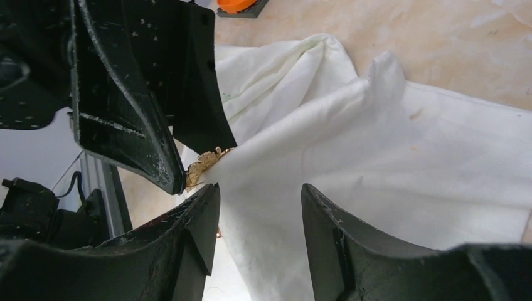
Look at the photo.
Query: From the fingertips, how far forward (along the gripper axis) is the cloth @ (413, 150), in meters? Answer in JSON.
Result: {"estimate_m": 0.066}
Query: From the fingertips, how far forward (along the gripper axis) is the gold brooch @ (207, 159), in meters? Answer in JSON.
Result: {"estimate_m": 0.018}
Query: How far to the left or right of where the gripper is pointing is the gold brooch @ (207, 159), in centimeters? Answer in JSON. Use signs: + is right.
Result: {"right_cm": -3.0}
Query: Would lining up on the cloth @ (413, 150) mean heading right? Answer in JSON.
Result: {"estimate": true}
